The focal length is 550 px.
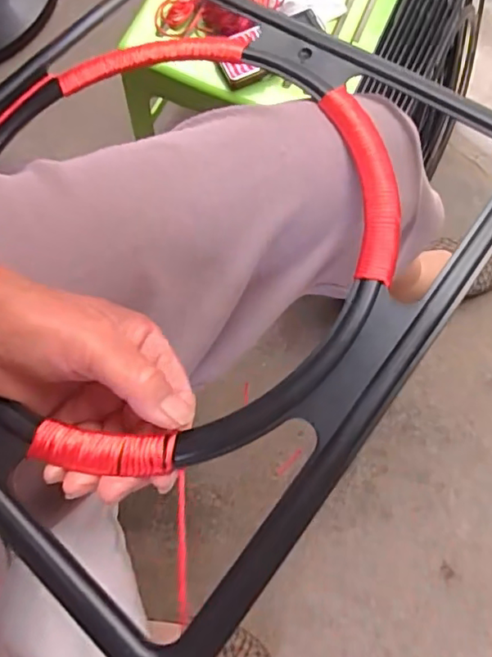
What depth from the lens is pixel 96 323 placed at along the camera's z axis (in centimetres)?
26.7

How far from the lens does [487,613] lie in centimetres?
73.2

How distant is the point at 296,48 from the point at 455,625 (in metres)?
0.711

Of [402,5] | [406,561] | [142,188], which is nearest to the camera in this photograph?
[142,188]

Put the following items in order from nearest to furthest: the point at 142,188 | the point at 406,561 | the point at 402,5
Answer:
1. the point at 142,188
2. the point at 402,5
3. the point at 406,561

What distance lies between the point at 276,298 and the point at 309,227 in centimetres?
5.1

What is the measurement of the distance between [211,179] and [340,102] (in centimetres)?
9.0

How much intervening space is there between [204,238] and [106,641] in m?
0.190

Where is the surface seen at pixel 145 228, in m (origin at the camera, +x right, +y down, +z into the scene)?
(-0.056, -0.058, 0.309)

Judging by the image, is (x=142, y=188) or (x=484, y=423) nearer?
(x=142, y=188)

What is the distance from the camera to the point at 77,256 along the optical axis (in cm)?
31.3

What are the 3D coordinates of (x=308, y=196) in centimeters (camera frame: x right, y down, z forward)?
(3.6, -7.6, 30.1)

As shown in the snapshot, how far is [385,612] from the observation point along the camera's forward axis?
0.744 m

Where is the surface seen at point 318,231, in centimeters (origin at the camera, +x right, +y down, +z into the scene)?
(4.3, -5.8, 31.2)

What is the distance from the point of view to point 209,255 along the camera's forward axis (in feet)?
1.018

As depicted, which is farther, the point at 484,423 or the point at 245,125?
the point at 484,423

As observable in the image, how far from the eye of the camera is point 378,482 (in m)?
0.772

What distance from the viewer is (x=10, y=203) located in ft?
1.085

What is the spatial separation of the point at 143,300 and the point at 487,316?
25.24 inches

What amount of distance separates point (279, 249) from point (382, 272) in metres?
0.073

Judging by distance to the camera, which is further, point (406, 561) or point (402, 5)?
point (406, 561)

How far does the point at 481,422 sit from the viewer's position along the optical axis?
2.535 feet

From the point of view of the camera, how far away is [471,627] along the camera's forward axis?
0.730 metres
